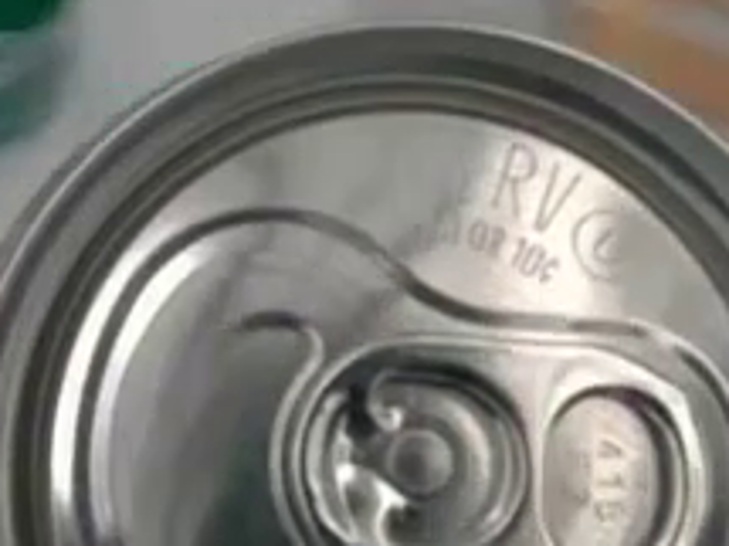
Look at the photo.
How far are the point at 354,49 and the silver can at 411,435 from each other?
Around 1.0in.

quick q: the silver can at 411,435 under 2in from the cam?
no

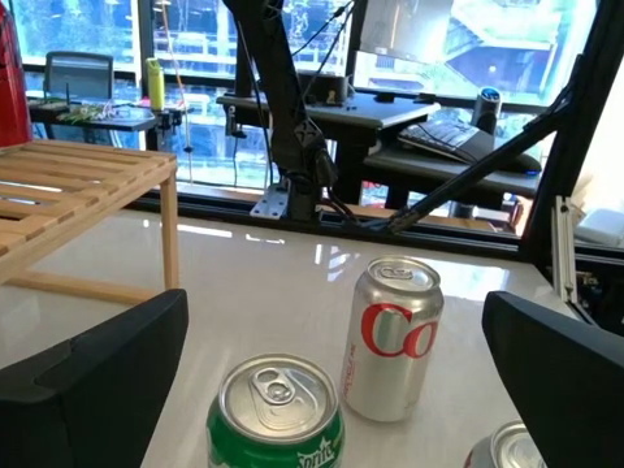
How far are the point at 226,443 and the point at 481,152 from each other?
Around 38.6in.

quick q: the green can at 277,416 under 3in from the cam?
no

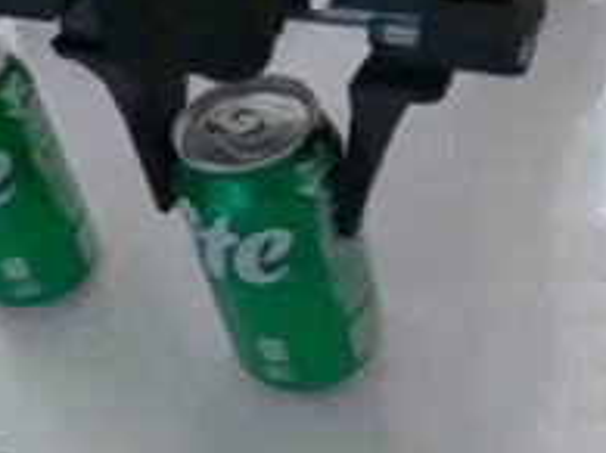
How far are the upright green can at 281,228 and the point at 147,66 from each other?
Around 3.1in.

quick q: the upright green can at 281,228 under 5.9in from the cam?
no

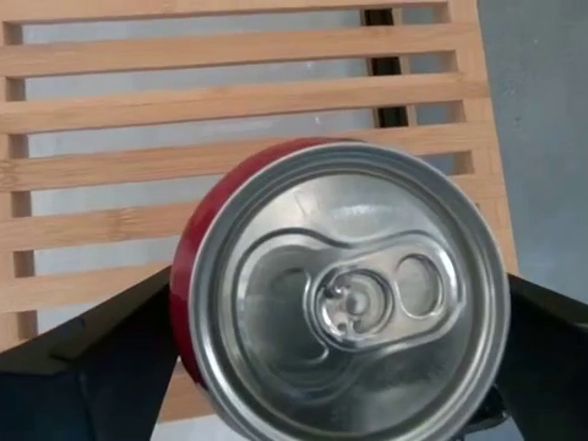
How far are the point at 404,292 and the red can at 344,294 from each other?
Around 0.5in.

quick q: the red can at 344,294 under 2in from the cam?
no

